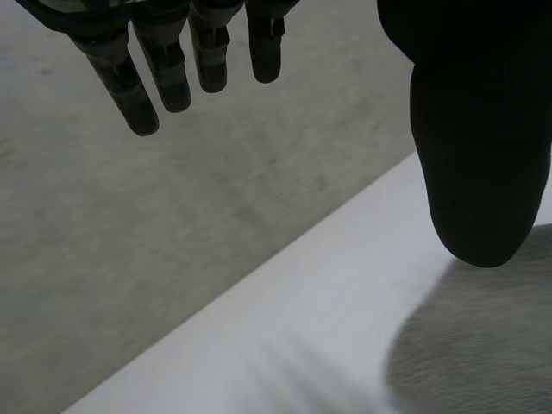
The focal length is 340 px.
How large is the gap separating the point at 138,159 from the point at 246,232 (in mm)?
243

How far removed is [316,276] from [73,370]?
0.442 m

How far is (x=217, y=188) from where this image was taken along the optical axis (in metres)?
0.660

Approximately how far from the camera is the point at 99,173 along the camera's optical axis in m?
0.581

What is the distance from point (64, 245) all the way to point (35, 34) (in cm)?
34.6

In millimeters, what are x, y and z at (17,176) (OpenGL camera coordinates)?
(-414, 54, -535)

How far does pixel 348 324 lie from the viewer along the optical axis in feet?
1.184

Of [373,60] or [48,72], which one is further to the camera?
[373,60]

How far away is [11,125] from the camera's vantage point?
0.532 m

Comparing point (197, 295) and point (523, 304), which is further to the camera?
point (197, 295)

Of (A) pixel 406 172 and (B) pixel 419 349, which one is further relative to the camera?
(A) pixel 406 172

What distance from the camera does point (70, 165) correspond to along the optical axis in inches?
22.18

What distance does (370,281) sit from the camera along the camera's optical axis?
1.350 feet

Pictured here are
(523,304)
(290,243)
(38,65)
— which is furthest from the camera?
(290,243)

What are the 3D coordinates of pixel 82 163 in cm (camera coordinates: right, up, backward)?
(-33.0, 7.9, -57.0)

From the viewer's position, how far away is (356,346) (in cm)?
32.4

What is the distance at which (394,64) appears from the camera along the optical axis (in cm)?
82.3

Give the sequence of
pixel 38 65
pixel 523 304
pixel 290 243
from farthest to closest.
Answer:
pixel 290 243 → pixel 38 65 → pixel 523 304

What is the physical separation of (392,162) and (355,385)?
638mm

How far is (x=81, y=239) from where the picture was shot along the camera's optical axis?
0.571 metres

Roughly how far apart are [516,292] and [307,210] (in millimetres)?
479

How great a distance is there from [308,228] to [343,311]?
0.358m

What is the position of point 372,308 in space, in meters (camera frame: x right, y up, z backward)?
(0.103, -0.106, -0.363)
